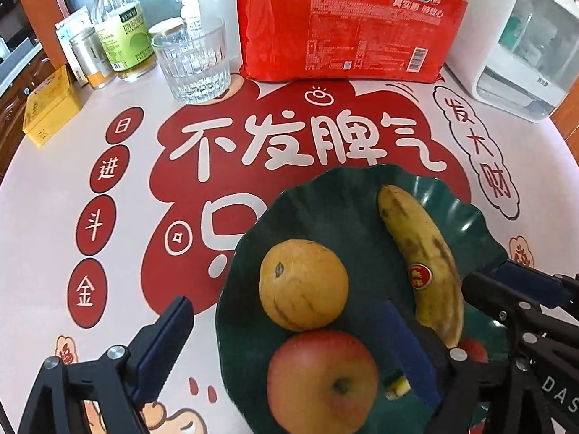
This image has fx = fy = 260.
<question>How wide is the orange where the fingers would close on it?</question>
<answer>It measures about 0.051 metres.</answer>
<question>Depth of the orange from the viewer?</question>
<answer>About 0.131 metres from the camera.</answer>
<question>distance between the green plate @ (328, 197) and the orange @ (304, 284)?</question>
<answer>They're about 0.080 metres apart.</answer>
